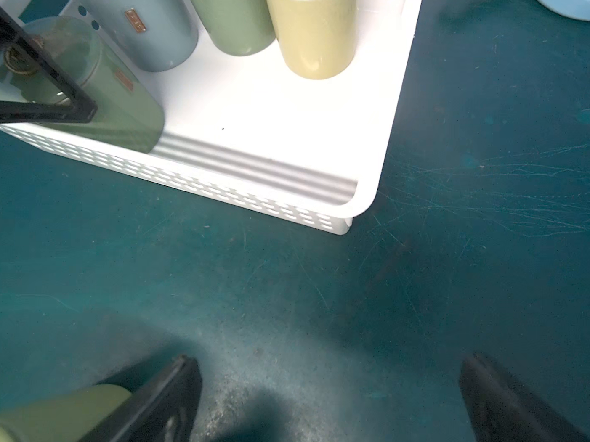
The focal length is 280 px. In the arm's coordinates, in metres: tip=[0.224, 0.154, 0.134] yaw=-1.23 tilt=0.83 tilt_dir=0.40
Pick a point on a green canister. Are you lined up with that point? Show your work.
Green canister: pixel (126, 124)
Spot straight below the gripper: (336, 355)
Gap right in the image ≈ -0.176 m
Gap up in the image ≈ 0.168 m
Image right, in the arm's axes = (cos(yaw), sin(yaw)) = (cos(-1.23), sin(-1.23)) = (0.334, -0.942)
Image up, in the arm's axes = (-sin(yaw), cos(yaw)) = (0.942, 0.334)
Move = gap right × image right + gap up × image up = -0.176 × (0.334, -0.942) + 0.168 × (0.942, 0.334) = (0.099, 0.222) m
New position = tip + move = (0.224, 0.154) + (0.099, 0.222) = (0.323, 0.376) m
Distance to move = √(0.099² + 0.222²) = 0.243 m
Lined up (within 0.02 m)? 0.243 ≥ 0.02, so no
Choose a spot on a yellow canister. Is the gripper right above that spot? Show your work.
Yellow canister: pixel (312, 3)
Spot straight below the gripper: (336, 355)
Gap right in the image ≈ -0.015 m
Gap up in the image ≈ 0.237 m
Image right, in the arm's axes = (cos(yaw), sin(yaw)) = (cos(-1.23), sin(-1.23)) = (0.334, -0.942)
Image up, in the arm's axes = (-sin(yaw), cos(yaw)) = (0.942, 0.334)
Move = gap right × image right + gap up × image up = -0.015 × (0.334, -0.942) + 0.237 × (0.942, 0.334) = (0.218, 0.093) m
New position = tip + move = (0.224, 0.154) + (0.218, 0.093) = (0.442, 0.247) m
Distance to move = √(0.218² + 0.093²) = 0.237 m
Lined up (within 0.02 m)? 0.237 ≥ 0.02, so no
